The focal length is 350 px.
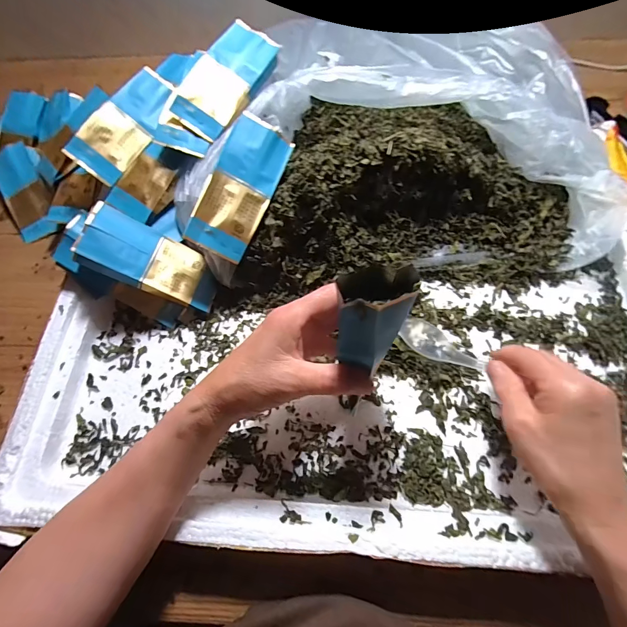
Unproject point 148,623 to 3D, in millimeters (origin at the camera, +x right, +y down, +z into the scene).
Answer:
(-183, 344, 388)

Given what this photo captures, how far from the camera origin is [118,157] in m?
0.375

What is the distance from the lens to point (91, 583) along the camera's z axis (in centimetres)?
21.9

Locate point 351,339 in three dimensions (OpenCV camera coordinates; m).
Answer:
(0.024, 0.016, 0.216)

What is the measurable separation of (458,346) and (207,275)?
0.869 ft

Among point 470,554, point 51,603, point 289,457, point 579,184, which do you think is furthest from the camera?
point 579,184

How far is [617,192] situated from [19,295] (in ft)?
2.124

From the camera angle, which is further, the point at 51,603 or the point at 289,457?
the point at 289,457

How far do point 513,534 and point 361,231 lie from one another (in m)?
0.284

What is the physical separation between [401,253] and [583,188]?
0.629 ft

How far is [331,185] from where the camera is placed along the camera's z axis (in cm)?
32.4

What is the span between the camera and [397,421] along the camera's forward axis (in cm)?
32.0

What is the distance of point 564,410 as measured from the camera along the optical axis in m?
0.230

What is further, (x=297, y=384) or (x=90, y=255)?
(x=90, y=255)

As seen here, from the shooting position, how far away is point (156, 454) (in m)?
0.233

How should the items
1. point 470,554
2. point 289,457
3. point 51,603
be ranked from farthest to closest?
point 289,457 > point 470,554 > point 51,603

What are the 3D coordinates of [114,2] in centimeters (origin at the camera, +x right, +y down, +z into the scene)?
(-31.6, -49.4, 55.5)

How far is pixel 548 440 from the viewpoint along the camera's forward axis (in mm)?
231

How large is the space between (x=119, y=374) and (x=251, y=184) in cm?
22.7

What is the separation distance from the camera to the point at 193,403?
0.783 ft

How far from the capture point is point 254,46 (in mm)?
366

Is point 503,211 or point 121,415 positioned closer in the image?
point 121,415

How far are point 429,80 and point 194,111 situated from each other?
0.238 metres
